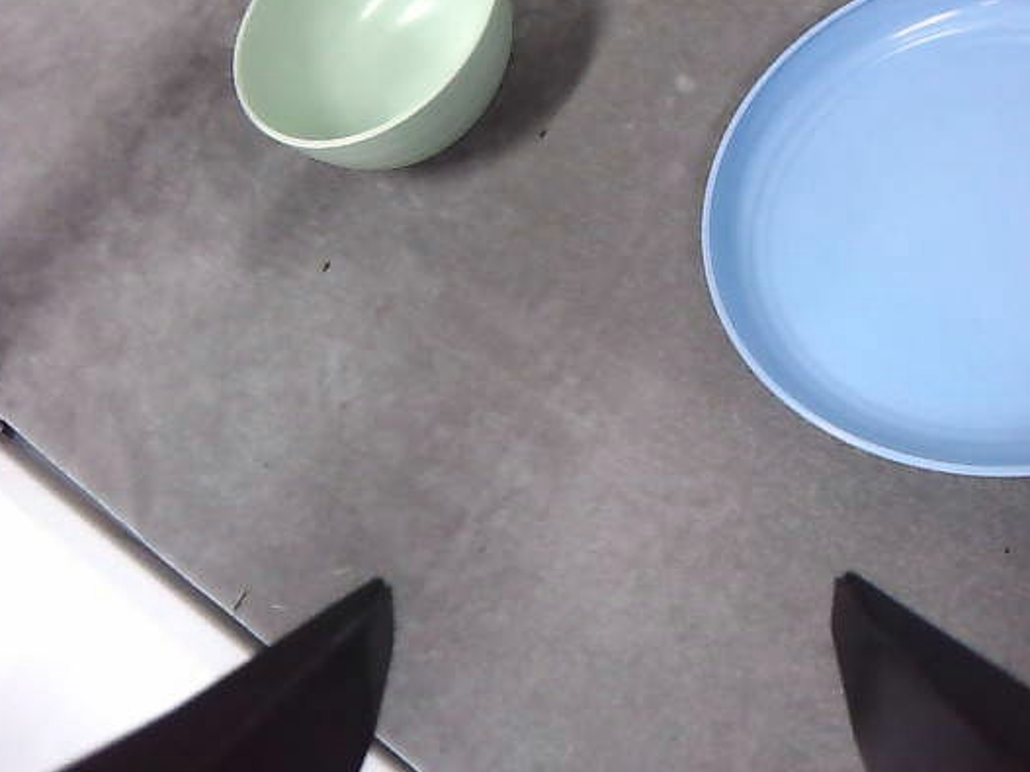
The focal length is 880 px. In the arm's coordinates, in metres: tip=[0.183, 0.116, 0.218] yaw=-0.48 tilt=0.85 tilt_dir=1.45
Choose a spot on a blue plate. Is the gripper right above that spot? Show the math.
Blue plate: pixel (962, 200)
Spot straight below the gripper: (826, 706)
Offset right in the image: about 0.066 m
Offset up in the image: about 0.176 m
Image right, in the arm's axes = (cos(yaw), sin(yaw)) = (cos(-0.48), sin(-0.48)) = (0.887, -0.462)
Image up, in the arm's axes = (-sin(yaw), cos(yaw)) = (0.462, 0.887)
Move = offset right * image right + offset up * image up = 0.066 * (0.887, -0.462) + 0.176 * (0.462, 0.887) = (0.140, 0.126) m
Goal = tip + move = (0.183, 0.116) + (0.140, 0.126) = (0.323, 0.242) m
Length of the move = sqrt(0.140^2 + 0.126^2) = 0.188 m
Lined up (within 0.02 m)? 0.188 >= 0.02, so no
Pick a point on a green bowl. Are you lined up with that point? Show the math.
Green bowl: pixel (372, 43)
Spot straight below the gripper: (826, 706)
Offset right in the image: about -0.196 m
Offset up in the image: about 0.321 m
Image right, in the arm's axes = (cos(yaw), sin(yaw)) = (cos(-0.48), sin(-0.48)) = (0.887, -0.462)
Image up, in the arm's axes = (-sin(yaw), cos(yaw)) = (0.462, 0.887)
Move = offset right * image right + offset up * image up = -0.196 * (0.887, -0.462) + 0.321 * (0.462, 0.887) = (-0.026, 0.375) m
Goal = tip + move = (0.183, 0.116) + (-0.026, 0.375) = (0.157, 0.491) m
Length of the move = sqrt((-0.026)^2 + 0.375^2) = 0.376 m
Lined up (within 0.02 m)? 0.376 >= 0.02, so no
